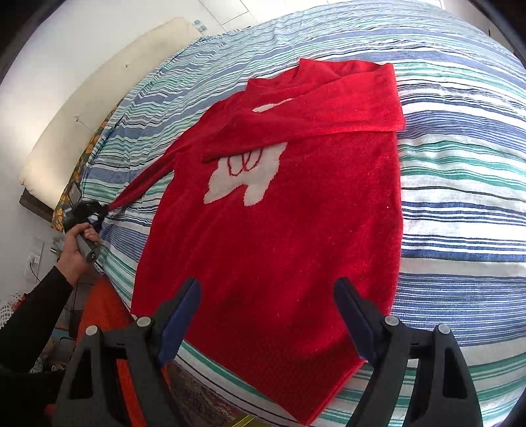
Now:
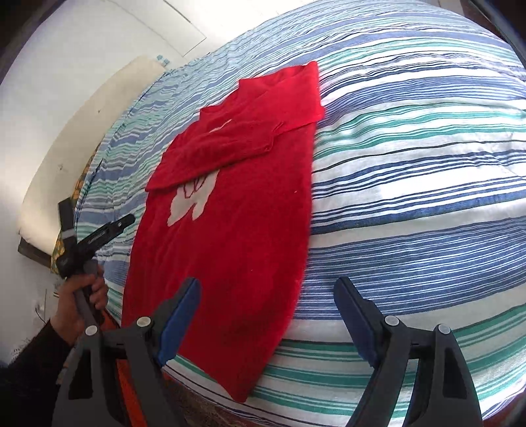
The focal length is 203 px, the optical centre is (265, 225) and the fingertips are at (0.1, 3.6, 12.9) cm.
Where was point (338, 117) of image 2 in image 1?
[417, 133]
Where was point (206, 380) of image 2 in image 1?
[247, 392]
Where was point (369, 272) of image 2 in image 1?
[447, 305]
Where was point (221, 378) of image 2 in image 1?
[272, 394]
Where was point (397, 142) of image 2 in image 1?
[477, 183]
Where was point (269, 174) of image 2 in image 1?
[346, 175]
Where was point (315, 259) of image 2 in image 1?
[400, 285]
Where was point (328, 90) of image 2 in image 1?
[406, 100]
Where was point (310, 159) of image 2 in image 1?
[398, 172]
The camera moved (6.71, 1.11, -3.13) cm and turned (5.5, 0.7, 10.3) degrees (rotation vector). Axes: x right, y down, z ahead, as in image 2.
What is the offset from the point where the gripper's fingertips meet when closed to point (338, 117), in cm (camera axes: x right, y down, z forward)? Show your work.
In image 1: (417, 133)
Lens distortion: too large to triangulate
Estimated depth ~ 19.8 cm
Right of the camera ~ 8.4 cm
Down from the camera ~ -12.5 cm
Offset = (right, down, depth) - fingertips = (8.4, -12.5, 19.8) - (0.1, 3.6, 12.9) = (8.3, -16.1, 6.9) cm
Between the fingers? no
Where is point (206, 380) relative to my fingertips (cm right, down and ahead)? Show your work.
In image 1: (247, 392)
Lens distortion: too large to triangulate
Estimated depth ~ 14.3 cm
Right of the camera ~ -5.5 cm
Down from the camera ~ 14.6 cm
Offset = (right, down, depth) - fingertips = (-5.5, 14.6, 14.3) - (0.1, 3.6, 12.9) = (-5.6, 11.0, 1.4) cm
Between the fingers? no
